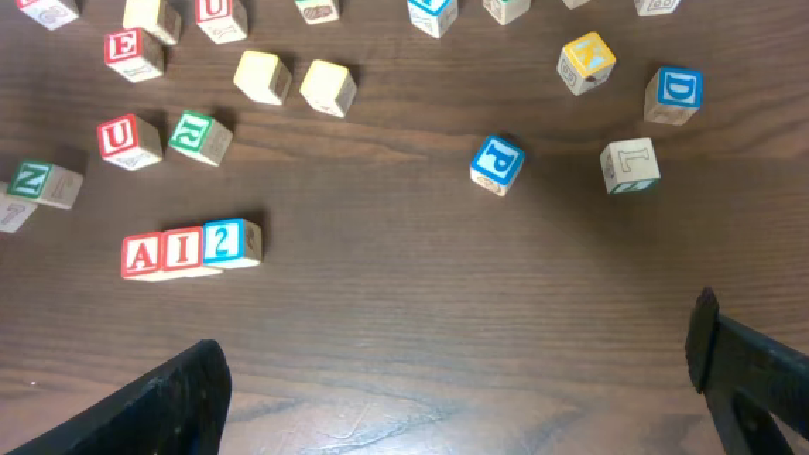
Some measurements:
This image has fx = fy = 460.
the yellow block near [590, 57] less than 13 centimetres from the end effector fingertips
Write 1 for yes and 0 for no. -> 0
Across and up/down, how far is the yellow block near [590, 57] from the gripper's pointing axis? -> right 10.5 centimetres; up 2.6 centimetres
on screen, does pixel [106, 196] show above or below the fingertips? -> above
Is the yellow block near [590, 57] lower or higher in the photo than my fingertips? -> higher
